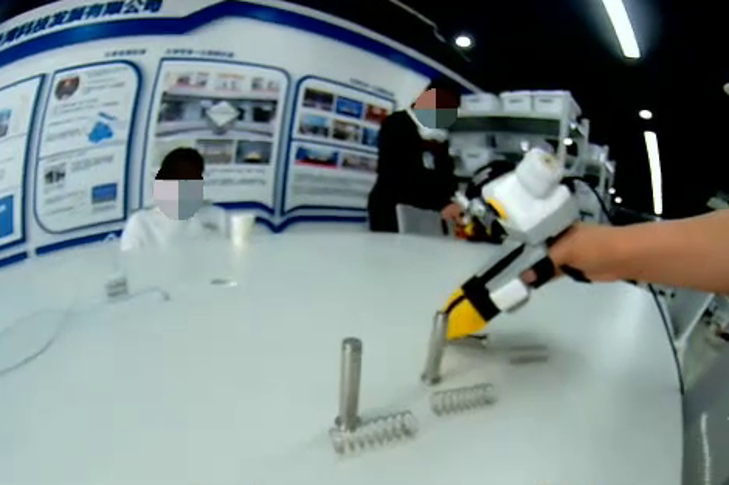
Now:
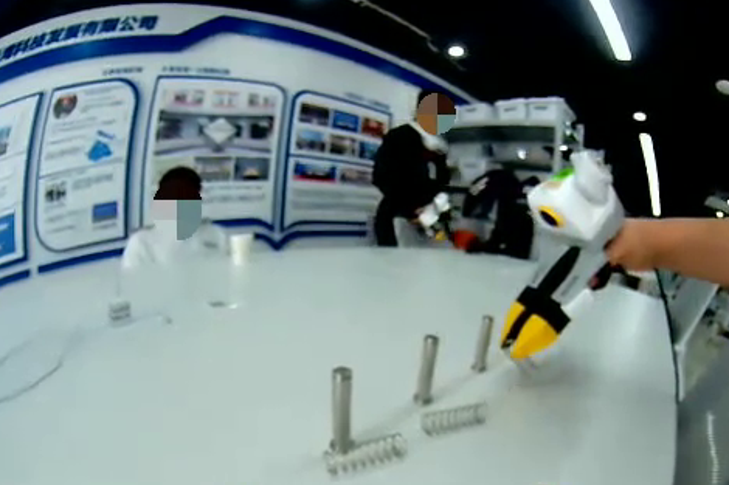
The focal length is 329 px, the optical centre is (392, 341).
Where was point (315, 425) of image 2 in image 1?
[320, 402]
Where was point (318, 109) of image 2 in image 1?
[323, 94]
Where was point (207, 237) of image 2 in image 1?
[207, 219]
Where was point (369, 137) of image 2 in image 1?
[373, 123]
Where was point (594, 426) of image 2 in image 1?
[601, 413]
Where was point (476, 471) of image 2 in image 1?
[487, 453]
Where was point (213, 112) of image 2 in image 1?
[216, 95]
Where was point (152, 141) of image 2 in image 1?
[154, 123]
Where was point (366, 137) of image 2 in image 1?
[370, 123]
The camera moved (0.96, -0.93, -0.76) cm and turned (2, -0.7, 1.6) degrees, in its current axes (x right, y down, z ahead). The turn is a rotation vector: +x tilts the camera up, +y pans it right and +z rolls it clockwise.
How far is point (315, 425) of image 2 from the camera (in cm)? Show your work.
Same point in image 1: (320, 402)
Lens distortion: small
Corrected for the turn = (320, 402) rotated by (-2, 0.7, -1.6) degrees = (326, 416)
Shift in x = 326 − 315 = 11 px
Pixels from centre = 326 − 392 = -66 px
Depth = (focal length × move right − pixels from centre × move ahead) / shift = (329 × 0.96 − (-66) × (-0.76)) / 11 = (315.84 − 50.16) / 11 = 265.68 / 11 = 24.2 cm
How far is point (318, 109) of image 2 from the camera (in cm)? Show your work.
Same point in image 1: (323, 94)
Lens distortion: too large to triangulate
Depth ≈ 199.8 cm
